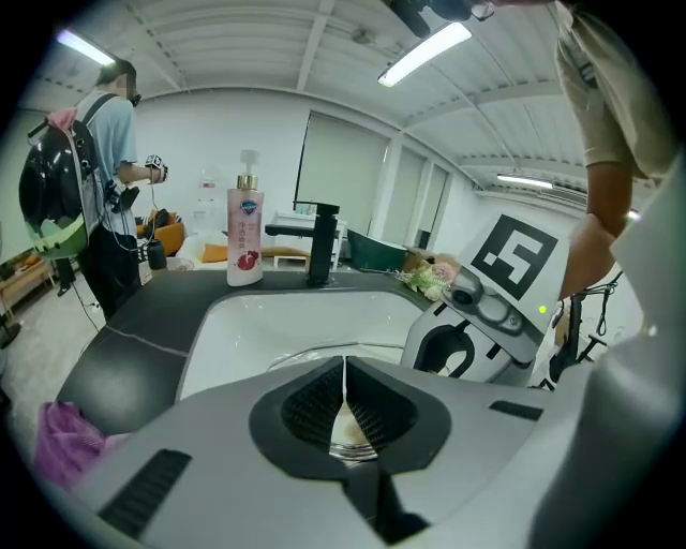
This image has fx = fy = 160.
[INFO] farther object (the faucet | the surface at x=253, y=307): the faucet
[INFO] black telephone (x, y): not found
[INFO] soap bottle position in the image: x=243, y=231
